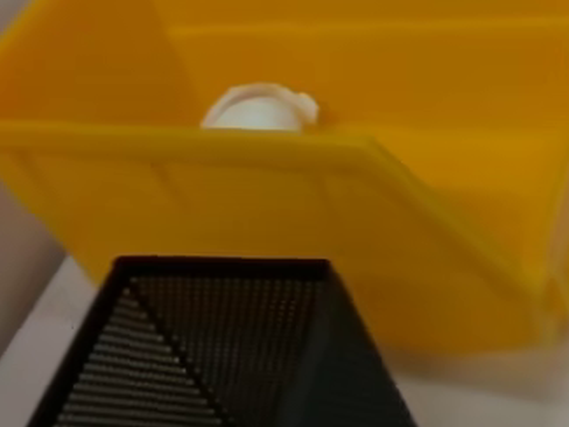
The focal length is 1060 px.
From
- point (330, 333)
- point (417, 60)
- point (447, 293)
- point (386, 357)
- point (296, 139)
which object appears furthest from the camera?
point (417, 60)

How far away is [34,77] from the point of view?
0.42 meters

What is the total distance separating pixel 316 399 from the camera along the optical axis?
0.879 ft

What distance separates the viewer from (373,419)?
0.980 ft

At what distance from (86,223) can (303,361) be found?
0.554 ft

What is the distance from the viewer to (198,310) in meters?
0.32

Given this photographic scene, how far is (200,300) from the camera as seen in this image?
0.31 meters

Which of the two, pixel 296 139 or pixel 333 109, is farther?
pixel 333 109

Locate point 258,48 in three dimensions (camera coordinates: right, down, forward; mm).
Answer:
(-12, -74, 470)

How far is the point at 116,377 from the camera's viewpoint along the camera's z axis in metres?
0.31

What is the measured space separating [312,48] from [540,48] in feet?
0.33

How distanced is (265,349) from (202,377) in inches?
1.32

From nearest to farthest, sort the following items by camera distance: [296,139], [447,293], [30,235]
[296,139], [447,293], [30,235]

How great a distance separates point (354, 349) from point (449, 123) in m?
0.19

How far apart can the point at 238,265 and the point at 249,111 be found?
16.6cm

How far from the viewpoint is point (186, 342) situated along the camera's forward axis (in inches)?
13.15

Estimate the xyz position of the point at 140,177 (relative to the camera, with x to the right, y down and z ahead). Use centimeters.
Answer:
(-4.9, -1.2, 36.1)

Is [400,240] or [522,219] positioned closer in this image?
[400,240]

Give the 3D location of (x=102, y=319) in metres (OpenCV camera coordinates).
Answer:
(-0.052, 0.030, 0.307)

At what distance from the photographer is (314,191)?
326mm

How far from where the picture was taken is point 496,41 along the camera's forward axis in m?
0.41

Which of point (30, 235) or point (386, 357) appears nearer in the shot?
point (386, 357)

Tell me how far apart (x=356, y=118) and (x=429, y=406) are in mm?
151
